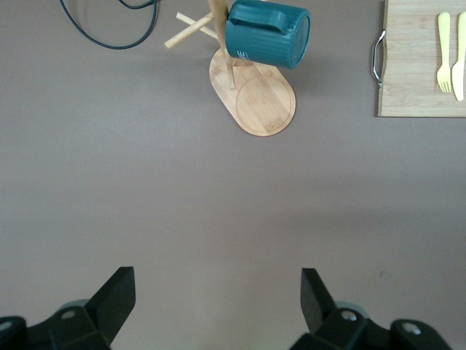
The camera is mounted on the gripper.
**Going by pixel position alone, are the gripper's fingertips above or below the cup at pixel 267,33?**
below

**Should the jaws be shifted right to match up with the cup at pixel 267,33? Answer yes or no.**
yes

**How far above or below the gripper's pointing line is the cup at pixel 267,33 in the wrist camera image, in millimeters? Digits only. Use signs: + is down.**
-227

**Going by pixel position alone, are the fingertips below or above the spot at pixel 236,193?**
below

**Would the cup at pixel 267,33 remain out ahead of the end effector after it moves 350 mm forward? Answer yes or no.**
no

